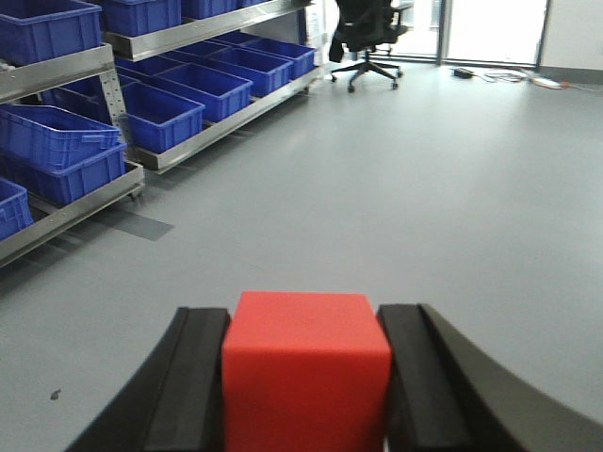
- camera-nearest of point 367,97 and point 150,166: Point 150,166
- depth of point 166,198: 230 centimeters
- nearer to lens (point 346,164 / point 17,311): Point 17,311
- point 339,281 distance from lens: 167 centimeters
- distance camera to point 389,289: 161 centimeters
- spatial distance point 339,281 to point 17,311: 115 centimeters
